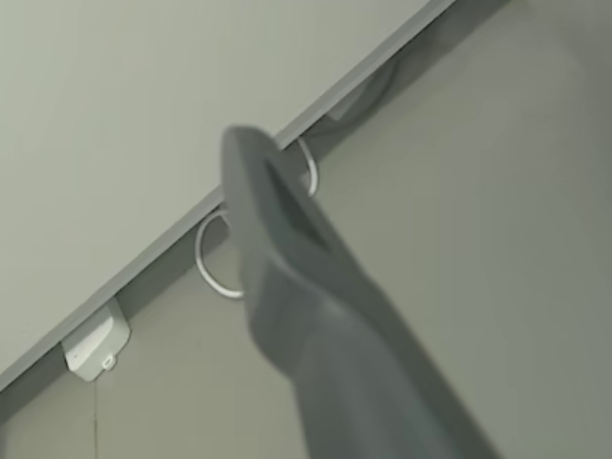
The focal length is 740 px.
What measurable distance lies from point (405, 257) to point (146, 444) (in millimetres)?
362

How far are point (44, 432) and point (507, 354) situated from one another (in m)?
0.634

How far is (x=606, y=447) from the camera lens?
23.29 inches

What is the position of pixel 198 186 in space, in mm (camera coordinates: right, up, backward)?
(-124, 48, -876)

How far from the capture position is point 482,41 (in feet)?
2.798

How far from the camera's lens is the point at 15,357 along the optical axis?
97.8 centimetres

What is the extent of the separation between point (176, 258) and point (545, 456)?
53.4 cm

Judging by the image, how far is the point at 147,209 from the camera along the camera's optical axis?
877 millimetres

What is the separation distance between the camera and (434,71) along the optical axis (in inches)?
34.53

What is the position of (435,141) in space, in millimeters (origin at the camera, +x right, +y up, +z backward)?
(128, 93, -823)

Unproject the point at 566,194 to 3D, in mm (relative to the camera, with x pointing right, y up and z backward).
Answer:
(211, 34, -705)

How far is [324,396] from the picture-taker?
0.078 meters

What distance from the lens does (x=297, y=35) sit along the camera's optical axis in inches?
30.98

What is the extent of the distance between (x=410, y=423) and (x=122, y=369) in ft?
3.084

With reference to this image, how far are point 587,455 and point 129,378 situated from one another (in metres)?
0.536

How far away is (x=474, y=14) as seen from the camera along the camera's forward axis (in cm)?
87.6

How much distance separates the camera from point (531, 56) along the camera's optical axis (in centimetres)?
79.8

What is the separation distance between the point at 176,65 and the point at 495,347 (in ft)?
1.283
